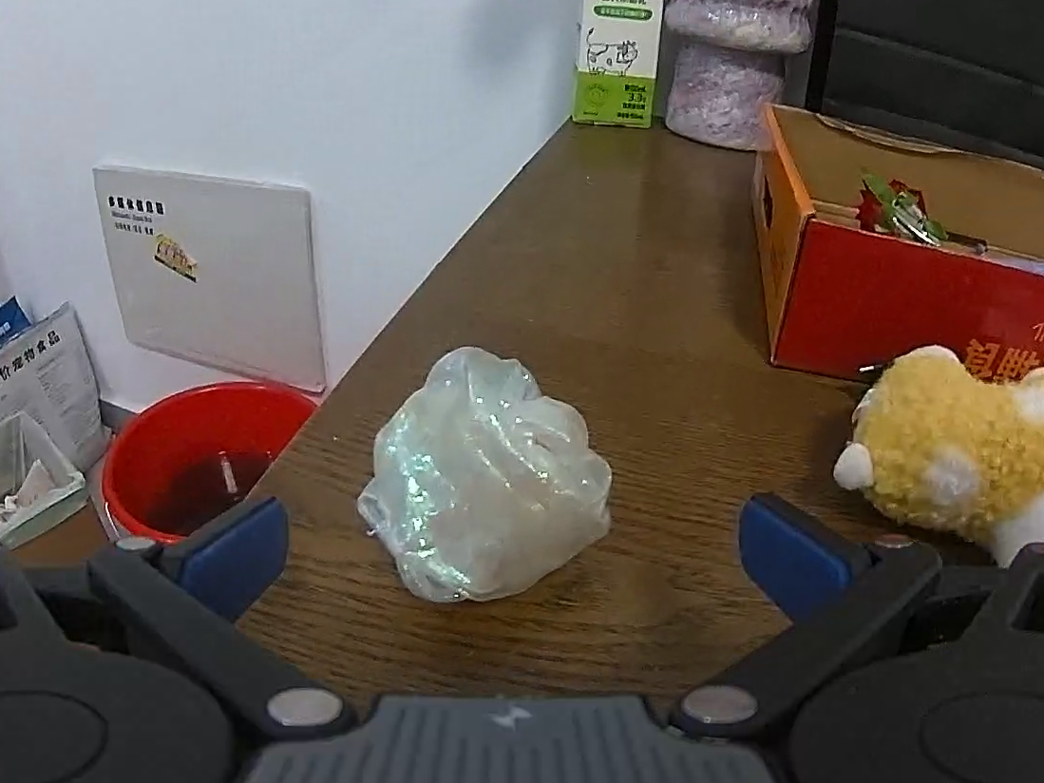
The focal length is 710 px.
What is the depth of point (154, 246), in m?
1.022
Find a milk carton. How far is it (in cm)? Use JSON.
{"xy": [613, 85], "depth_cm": 62.3}
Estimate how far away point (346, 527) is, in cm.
21.5
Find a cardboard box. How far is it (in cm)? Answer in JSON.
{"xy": [850, 300], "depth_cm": 27.5}
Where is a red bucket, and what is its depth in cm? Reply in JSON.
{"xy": [243, 416], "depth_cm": 100.1}
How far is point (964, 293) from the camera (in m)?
0.256
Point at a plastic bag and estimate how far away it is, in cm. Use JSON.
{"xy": [485, 493], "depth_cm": 16.9}
